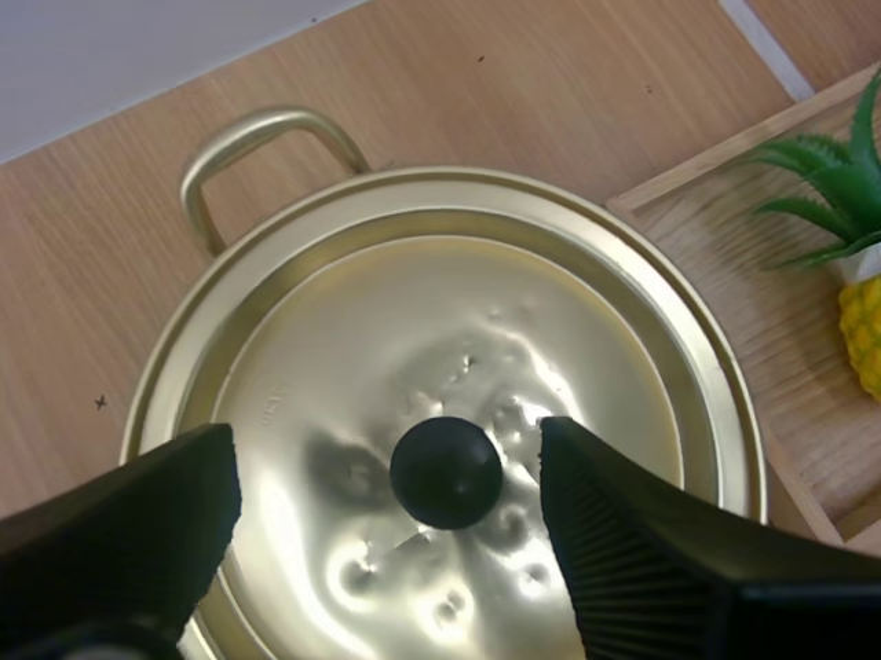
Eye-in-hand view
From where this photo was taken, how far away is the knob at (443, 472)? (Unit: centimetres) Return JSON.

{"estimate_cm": 11.7}

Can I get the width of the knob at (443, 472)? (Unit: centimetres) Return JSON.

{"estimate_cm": 2.5}

